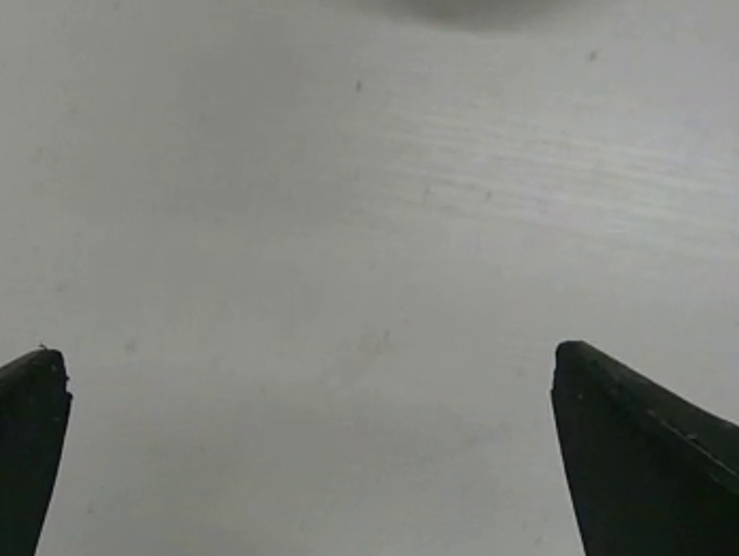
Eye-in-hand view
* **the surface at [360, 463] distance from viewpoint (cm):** 31.3
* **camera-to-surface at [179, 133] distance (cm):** 31.7
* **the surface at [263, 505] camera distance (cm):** 31.3
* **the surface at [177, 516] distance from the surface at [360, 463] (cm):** 7.2
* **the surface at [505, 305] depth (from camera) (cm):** 31.3
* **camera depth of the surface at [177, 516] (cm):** 31.4
